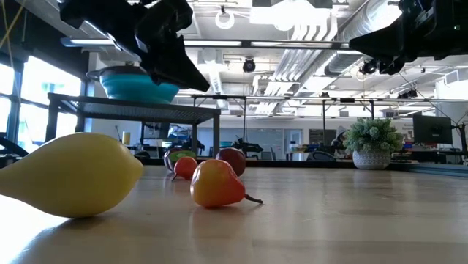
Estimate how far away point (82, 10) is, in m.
0.315
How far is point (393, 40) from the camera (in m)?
0.374
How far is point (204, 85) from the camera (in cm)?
34.9
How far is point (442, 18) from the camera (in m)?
0.290
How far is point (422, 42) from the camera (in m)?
0.345
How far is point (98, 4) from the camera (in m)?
0.308
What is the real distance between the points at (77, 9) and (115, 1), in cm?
5.3
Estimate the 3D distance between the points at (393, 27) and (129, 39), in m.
0.391
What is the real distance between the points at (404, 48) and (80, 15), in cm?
46.6
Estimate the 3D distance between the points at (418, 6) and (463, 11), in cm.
7.3
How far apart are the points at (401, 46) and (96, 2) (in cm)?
43.2
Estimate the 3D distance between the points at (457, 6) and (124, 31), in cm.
50.2
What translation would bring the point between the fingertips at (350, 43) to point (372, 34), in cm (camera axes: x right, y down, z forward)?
2.6, -0.7, -1.8
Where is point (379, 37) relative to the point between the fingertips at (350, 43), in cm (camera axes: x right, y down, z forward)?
3.6, -0.1, -2.2
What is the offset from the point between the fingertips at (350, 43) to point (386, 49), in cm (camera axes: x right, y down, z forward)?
4.1, 2.0, -3.0
